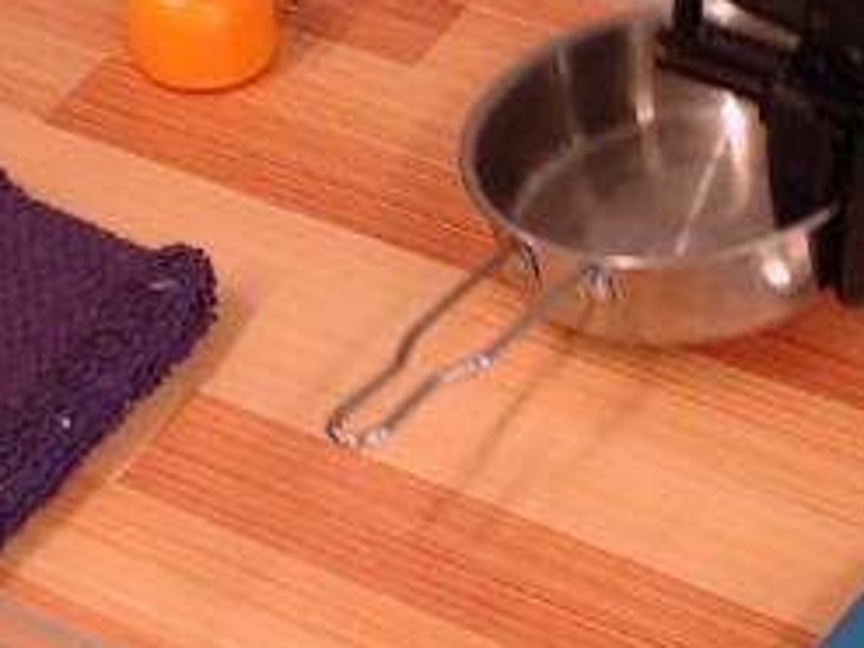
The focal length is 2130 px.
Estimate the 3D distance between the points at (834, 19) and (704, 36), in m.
0.040
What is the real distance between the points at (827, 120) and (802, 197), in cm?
2.0
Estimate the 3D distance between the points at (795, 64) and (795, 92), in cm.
0.8
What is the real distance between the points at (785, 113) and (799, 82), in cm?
0.7
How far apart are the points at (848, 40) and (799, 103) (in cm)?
1.9
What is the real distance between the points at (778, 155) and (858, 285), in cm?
3.4
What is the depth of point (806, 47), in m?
0.440
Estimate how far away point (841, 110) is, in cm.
44.3
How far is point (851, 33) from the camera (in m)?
0.422
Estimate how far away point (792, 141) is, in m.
0.443
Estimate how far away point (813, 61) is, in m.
0.439
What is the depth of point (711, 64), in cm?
45.7
